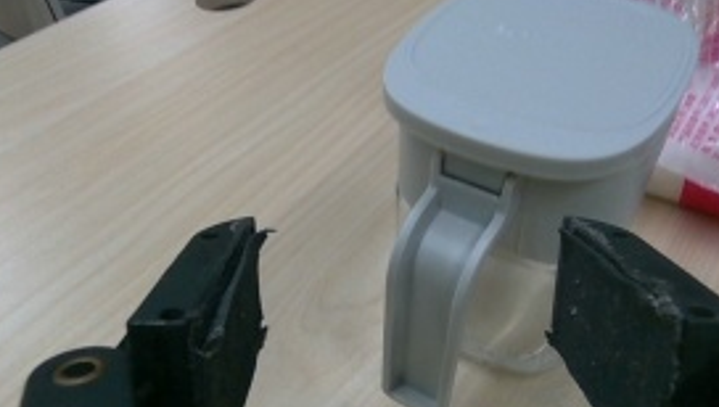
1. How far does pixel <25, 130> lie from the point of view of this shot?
Around 13.2in.
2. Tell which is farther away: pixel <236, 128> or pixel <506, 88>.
Pixel <236, 128>.
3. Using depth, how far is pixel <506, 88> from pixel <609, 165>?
Around 1.3in.
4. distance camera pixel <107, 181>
Around 11.8in.
